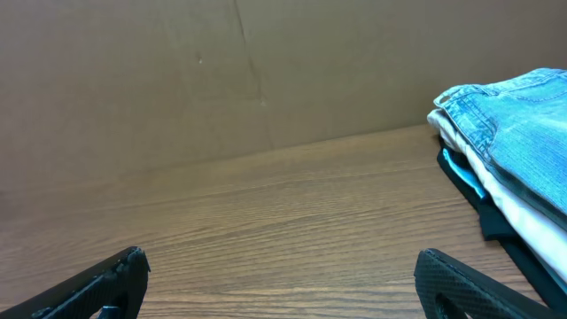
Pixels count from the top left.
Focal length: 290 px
Q1. Find the distance between the point at x=424, y=112 and the camera. I need it in millimetres. Leave out the unit.
A1. 580

Q2. Is the point at x=539, y=230 at a shallower depth than the point at x=226, y=59? (yes/no)
A2. Yes

Q3. Which sits closer to the camera, the point at x=37, y=41 or the point at x=15, y=205, in this frame?
A3. point at x=37, y=41

Q4. is the point at x=151, y=44 further away than 800 millimeters from cam
(yes/no)
A4. No

Q5. How much distance separates the camera from the point at x=513, y=58 in millimetres? Leave out the unit.
A5. 520

Q6. If I drew a straight line from the point at x=539, y=230 to the point at x=424, y=112, how long would it be in millimetres? Leave out the unit.
A6. 363

